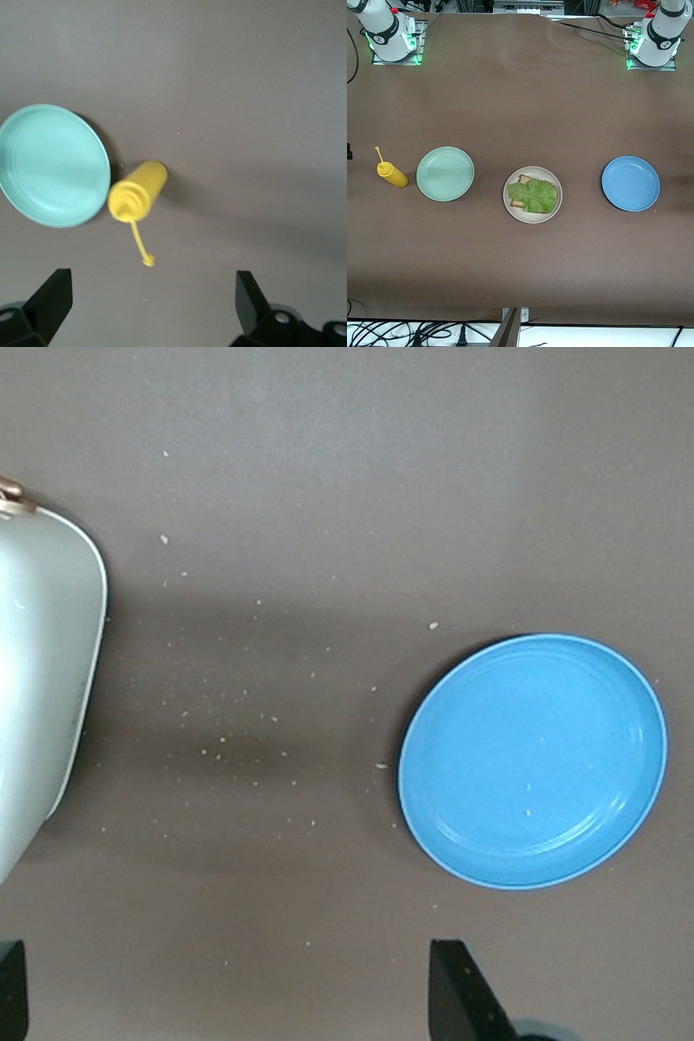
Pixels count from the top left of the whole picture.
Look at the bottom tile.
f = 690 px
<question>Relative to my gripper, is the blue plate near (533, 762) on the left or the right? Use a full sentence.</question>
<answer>In this image, the blue plate near (533, 762) sits on the gripper's right.</answer>
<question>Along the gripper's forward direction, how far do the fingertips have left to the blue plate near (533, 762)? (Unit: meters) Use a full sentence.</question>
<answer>Counting only the direction the gripper points, the blue plate near (533, 762) is ahead of the jaw tips by 0.348 meters.</answer>
